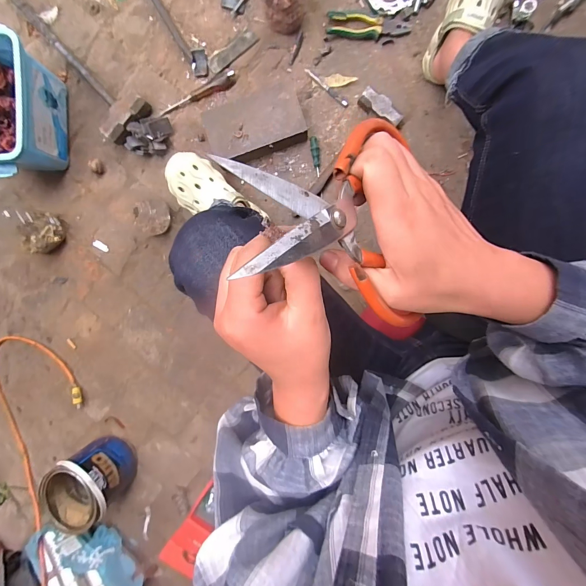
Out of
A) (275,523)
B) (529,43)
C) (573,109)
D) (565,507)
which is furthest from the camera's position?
(529,43)

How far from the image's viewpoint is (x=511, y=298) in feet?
0.698

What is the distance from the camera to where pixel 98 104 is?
2.501ft

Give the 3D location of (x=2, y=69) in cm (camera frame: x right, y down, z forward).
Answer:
(-60.0, -46.2, 64.8)

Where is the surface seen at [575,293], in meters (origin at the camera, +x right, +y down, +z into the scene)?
(0.187, 0.000, 0.208)

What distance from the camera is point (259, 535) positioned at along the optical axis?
0.254m

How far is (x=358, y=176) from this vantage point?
0.199m

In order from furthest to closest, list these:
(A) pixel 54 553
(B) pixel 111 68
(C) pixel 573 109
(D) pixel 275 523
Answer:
(A) pixel 54 553 > (B) pixel 111 68 > (C) pixel 573 109 > (D) pixel 275 523

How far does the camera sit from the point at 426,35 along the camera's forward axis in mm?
672

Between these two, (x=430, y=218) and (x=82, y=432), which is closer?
(x=430, y=218)

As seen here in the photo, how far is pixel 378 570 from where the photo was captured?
7.41 inches

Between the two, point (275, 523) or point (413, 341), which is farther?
point (413, 341)

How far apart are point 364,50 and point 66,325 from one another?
1.000 meters

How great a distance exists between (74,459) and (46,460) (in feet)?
0.862

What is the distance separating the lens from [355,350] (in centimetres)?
39.8

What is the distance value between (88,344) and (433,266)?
3.060ft

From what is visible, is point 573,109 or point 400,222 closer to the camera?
point 400,222

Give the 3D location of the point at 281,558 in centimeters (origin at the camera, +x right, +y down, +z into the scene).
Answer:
(-0.8, 19.5, 23.1)

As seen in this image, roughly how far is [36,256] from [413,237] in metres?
0.956

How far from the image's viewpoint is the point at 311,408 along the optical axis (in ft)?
0.792

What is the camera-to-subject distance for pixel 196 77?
730 mm

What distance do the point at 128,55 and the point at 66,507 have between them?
113.5 cm

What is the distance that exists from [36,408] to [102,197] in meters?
0.627
